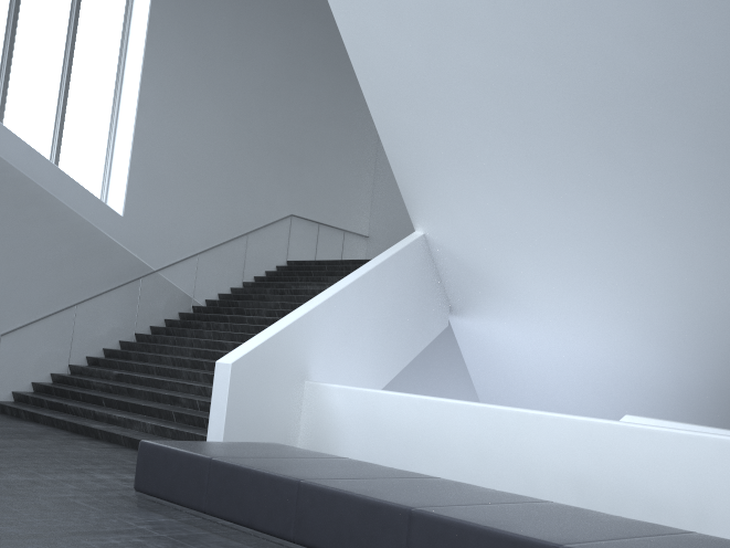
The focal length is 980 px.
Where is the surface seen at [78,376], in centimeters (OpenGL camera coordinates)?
(-503, -179, -1749)

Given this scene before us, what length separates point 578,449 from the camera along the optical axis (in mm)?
9790

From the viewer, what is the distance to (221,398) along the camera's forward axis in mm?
11587

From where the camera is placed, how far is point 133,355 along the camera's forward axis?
1778cm

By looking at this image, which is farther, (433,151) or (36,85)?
(36,85)

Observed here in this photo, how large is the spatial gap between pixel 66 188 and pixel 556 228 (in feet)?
29.8

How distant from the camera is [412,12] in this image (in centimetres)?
1244

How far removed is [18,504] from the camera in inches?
325

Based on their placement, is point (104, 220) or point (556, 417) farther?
point (104, 220)

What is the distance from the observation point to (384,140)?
15509 mm

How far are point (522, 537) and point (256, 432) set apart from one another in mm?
7099

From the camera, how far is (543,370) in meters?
17.4

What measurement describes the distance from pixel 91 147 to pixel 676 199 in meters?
11.9

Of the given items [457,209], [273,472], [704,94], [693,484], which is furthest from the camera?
[457,209]

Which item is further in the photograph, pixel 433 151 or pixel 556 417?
pixel 433 151

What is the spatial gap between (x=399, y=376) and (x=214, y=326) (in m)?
7.17

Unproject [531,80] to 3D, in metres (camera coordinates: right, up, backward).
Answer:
(2.01, 2.33, -11.66)

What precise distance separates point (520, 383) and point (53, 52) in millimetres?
10682

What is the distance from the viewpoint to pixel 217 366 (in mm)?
11665

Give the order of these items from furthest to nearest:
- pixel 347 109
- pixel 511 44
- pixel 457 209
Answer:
pixel 347 109 > pixel 457 209 > pixel 511 44

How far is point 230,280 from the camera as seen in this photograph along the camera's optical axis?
21.6 metres

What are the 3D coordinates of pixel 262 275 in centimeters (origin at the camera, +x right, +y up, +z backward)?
(-234, -3, -2249)

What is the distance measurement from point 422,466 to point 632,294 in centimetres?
417
